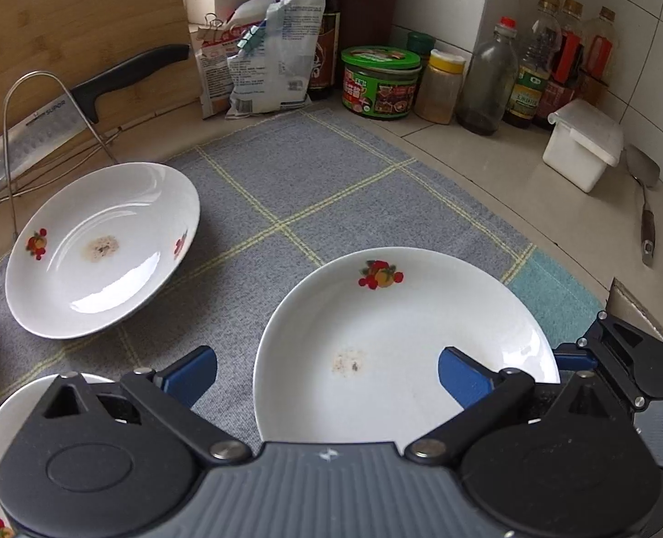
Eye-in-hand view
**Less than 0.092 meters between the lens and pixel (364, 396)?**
Nope

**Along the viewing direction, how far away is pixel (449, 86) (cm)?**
39.1 centimeters

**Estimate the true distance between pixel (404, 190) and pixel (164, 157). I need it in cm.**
26.7 centimeters

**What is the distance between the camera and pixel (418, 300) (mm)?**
232 millimeters

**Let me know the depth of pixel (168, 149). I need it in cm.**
35.0 centimeters

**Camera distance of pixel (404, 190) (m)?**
0.322 meters

